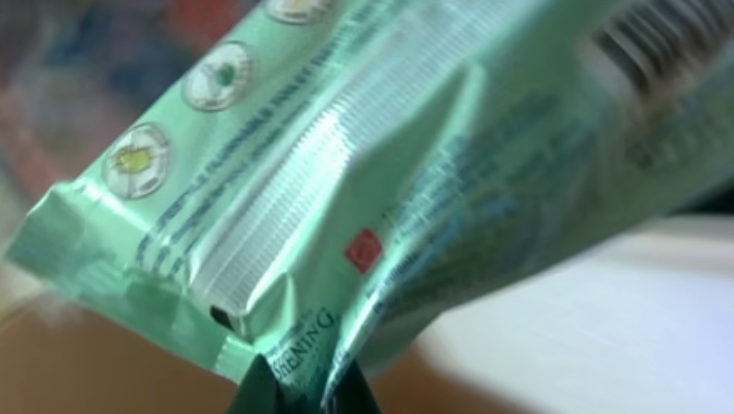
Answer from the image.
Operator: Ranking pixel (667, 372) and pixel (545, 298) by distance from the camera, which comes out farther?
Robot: It would be pixel (545, 298).
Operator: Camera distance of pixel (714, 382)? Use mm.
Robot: That's 598mm.
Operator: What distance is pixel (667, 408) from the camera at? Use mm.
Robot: About 682mm from the camera.
